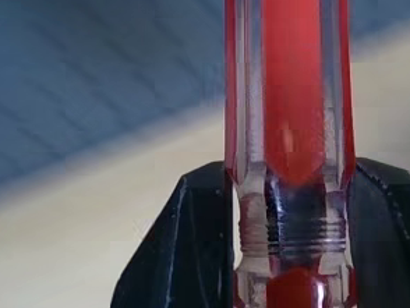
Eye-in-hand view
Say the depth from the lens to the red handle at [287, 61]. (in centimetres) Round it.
10 centimetres.

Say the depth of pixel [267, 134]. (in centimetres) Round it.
10 centimetres.

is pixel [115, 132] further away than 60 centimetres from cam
No.

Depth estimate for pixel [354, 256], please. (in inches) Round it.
4 inches.

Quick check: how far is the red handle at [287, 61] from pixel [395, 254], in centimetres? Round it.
4 centimetres.

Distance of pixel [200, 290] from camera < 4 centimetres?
No.

